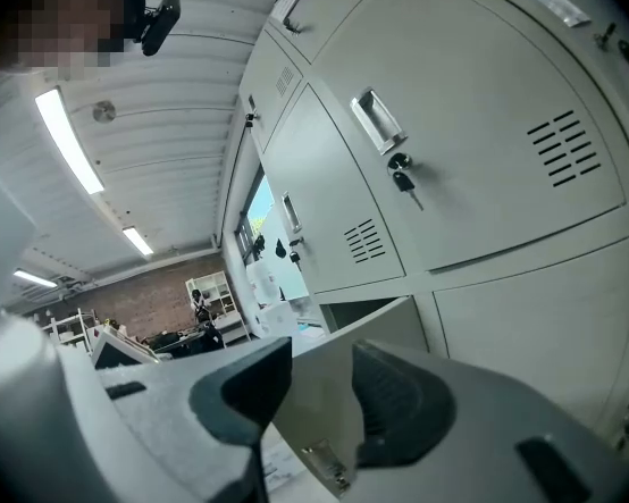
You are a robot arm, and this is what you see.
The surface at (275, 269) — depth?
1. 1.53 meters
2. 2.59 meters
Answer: 2. 2.59 meters
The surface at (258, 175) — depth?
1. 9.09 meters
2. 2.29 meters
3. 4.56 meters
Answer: 2. 2.29 meters
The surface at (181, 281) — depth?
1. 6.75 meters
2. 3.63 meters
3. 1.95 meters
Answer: 2. 3.63 meters
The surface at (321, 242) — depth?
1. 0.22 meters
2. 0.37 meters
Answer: 2. 0.37 meters
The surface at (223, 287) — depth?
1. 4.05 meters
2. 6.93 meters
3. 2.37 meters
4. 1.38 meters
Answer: 1. 4.05 meters
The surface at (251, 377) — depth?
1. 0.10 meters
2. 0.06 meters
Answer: 2. 0.06 meters
